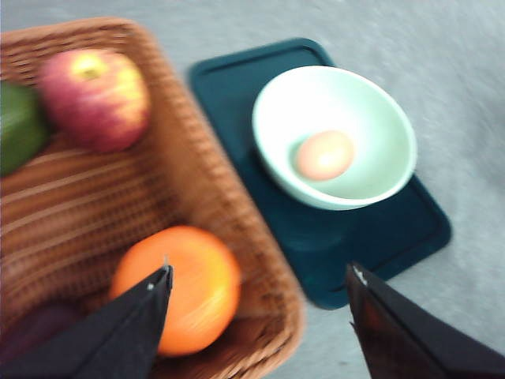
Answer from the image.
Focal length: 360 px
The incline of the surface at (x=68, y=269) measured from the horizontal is 1 deg.
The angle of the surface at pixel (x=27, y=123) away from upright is 27 deg.
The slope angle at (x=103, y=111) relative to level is 56 deg.
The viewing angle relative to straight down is 28 deg.
